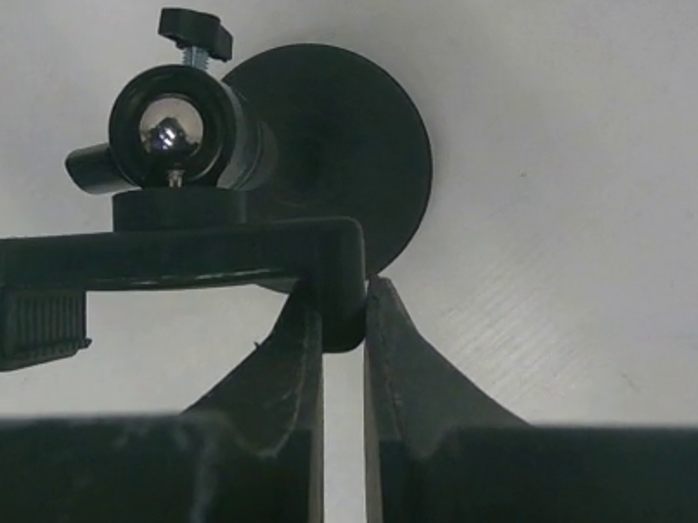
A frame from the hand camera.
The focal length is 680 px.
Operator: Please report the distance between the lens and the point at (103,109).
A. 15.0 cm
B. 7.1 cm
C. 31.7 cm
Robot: C
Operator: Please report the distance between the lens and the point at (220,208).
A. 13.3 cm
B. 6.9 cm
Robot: A
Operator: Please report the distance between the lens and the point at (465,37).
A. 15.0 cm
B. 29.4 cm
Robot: B
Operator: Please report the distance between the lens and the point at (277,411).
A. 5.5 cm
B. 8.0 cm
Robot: B
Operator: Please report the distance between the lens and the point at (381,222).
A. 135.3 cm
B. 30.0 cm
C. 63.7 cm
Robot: B
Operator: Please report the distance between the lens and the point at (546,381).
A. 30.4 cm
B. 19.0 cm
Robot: A
